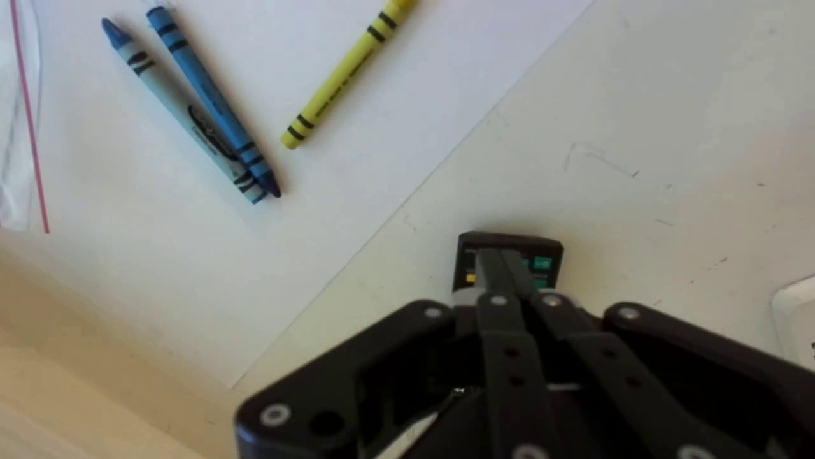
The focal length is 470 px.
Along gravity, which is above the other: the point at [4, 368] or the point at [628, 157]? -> point at [4, 368]
